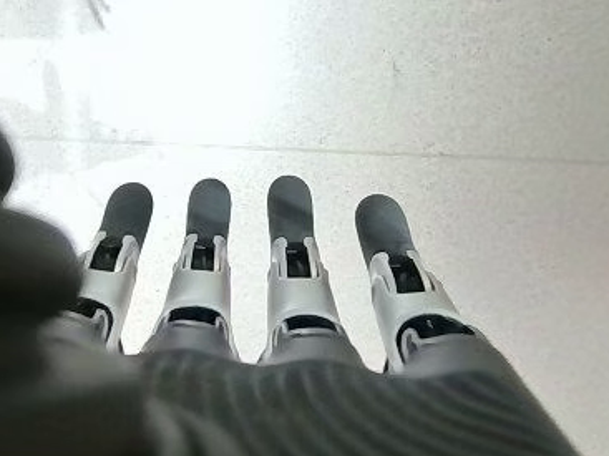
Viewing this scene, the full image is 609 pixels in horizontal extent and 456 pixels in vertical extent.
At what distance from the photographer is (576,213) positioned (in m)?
0.74

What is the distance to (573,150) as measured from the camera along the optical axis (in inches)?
27.65

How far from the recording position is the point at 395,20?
578 millimetres

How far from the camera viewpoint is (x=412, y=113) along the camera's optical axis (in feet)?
2.06

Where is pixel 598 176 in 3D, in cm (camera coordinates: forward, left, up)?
(72.7, -37.5, 7.0)

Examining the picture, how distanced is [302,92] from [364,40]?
88mm

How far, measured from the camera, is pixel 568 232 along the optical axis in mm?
754

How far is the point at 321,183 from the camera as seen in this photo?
635 millimetres

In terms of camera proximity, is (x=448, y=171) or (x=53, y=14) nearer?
(x=53, y=14)

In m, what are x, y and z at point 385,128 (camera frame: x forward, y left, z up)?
(0.627, -0.096, 0.122)

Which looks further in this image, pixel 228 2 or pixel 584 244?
pixel 584 244

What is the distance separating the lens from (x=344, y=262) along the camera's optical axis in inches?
27.22

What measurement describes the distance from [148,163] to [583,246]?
605 millimetres

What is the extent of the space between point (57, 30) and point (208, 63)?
0.17 meters

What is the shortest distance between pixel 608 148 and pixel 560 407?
0.43 meters

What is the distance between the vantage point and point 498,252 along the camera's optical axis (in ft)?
2.43

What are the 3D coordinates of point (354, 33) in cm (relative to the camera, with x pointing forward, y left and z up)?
(57.1, -5.5, 22.1)

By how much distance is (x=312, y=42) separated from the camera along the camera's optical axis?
0.56 m

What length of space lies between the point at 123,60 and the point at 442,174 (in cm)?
41.8
